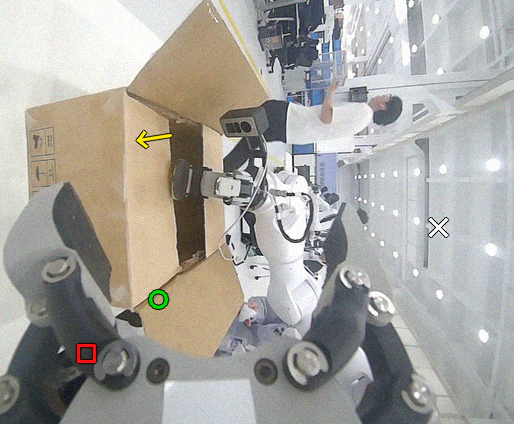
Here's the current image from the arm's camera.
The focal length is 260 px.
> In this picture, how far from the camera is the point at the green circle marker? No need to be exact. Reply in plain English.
Depth: 0.30 m.
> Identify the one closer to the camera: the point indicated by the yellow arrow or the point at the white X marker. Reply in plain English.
That's the point indicated by the yellow arrow.
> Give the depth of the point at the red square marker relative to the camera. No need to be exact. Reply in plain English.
It's 0.06 m away.
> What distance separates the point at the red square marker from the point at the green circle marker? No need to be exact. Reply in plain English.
Best guess: 0.26 m.
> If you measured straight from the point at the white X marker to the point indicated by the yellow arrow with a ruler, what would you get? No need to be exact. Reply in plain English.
Roughly 9.29 m.
